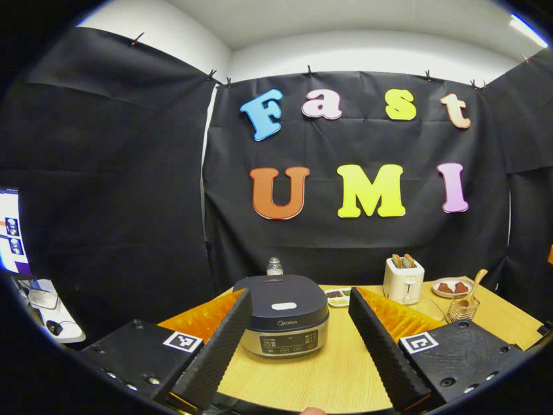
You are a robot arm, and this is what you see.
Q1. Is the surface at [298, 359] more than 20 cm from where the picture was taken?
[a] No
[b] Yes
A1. [b] Yes

